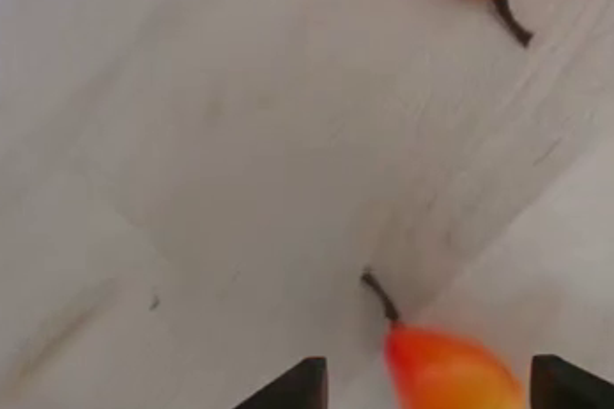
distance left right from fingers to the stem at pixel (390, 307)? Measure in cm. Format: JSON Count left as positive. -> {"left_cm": 0.6}
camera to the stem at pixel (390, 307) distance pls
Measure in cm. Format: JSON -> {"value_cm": 15.0}
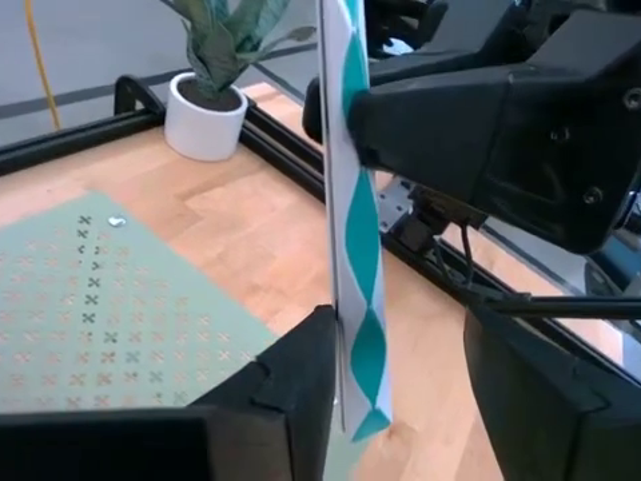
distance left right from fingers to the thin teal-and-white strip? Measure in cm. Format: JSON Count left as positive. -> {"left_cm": 1.1}
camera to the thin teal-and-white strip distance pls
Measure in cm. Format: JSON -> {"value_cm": 9.9}
